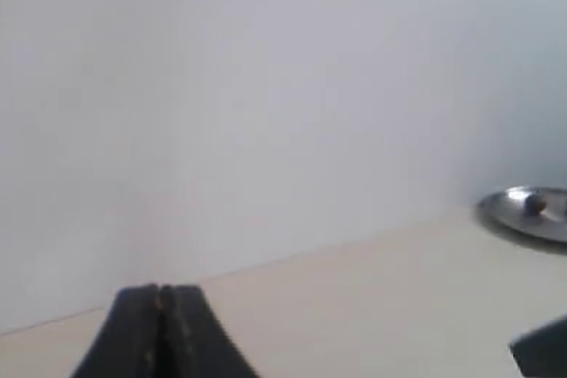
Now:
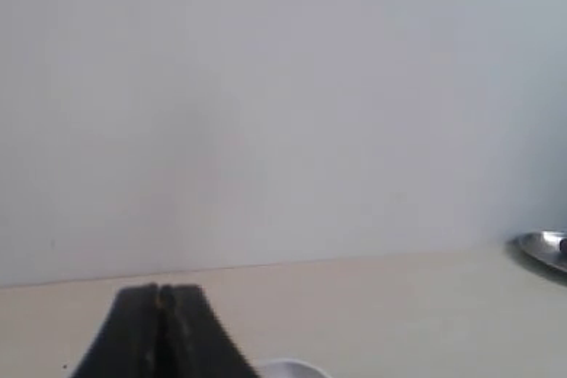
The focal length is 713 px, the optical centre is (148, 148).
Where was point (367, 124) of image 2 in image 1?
[323, 118]
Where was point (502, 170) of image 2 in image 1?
[461, 139]
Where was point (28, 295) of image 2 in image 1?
[3, 345]
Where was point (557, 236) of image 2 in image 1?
[522, 192]
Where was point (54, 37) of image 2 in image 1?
out of view
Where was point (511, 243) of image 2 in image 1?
[478, 207]
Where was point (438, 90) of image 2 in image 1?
[390, 73]
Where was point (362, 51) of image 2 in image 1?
[310, 48]
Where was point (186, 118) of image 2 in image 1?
[140, 145]
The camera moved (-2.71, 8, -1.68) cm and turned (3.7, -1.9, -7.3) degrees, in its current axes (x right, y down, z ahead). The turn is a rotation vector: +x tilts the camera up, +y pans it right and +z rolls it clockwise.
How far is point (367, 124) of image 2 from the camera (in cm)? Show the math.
Same point in image 1: (323, 118)
Lens distortion: small
Corrected for the turn = (323, 118) rotated by (-3.7, 1.9, 7.3) degrees = (348, 188)
Parallax in y = 188 − 124 = 64 px
Pixels from centre = 188 − 148 = 40 px
Depth = (focal length × move down − pixels from centre × move ahead) / parallax = (713 × 8 − 40 × (-1.68)) / 64 = (5704 − (-67.2)) / 64 = 5771.2 / 64 = 90.2 cm
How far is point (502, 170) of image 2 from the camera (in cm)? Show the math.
Same point in image 1: (461, 139)
Lens distortion: small
Corrected for the turn = (461, 139) rotated by (-3.7, 1.9, 7.3) degrees = (486, 227)
Parallax in y = 227 − 170 = 57 px
Pixels from centre = 227 − 148 = 79 px
Depth = (focal length × move down − pixels from centre × move ahead) / parallax = (713 × 8 − 79 × (-1.68)) / 57 = (5704 − (-132.72)) / 57 = 5836.72 / 57 = 102.4 cm
